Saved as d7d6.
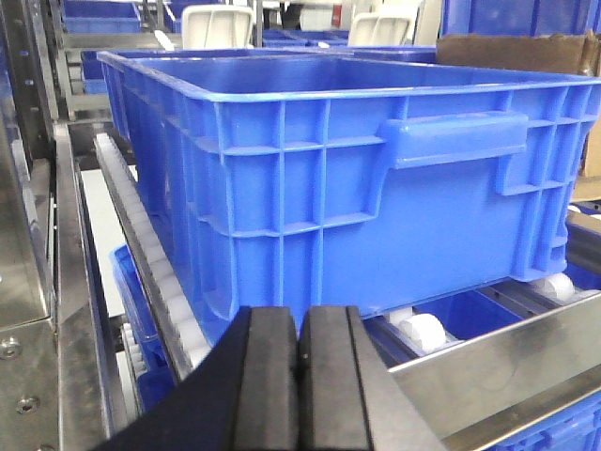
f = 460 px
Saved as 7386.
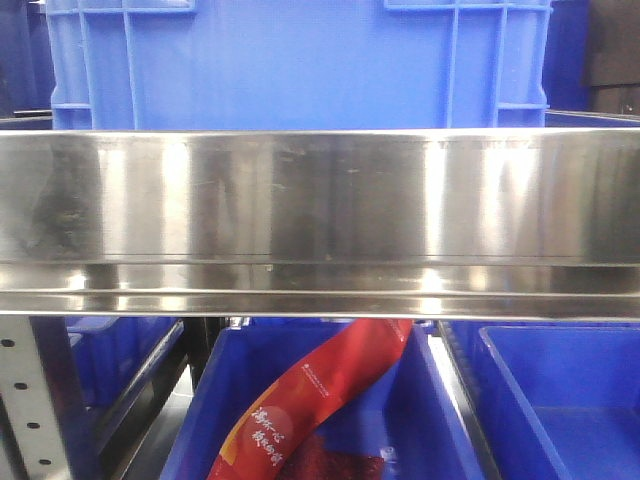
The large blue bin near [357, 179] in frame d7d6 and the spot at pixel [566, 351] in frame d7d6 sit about 19.8 cm from each other.
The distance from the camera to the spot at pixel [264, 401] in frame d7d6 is 7.7 cm.
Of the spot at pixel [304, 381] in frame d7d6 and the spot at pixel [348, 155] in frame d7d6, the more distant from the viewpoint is the spot at pixel [348, 155] in frame d7d6.
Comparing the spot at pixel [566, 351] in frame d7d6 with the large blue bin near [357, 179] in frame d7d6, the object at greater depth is the spot at pixel [566, 351] in frame d7d6.
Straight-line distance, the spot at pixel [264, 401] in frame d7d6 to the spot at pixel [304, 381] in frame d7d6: 1.0 cm.
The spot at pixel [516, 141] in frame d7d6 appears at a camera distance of 31.0 cm.
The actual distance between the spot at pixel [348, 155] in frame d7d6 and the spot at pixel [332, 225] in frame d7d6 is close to 4.3 cm.
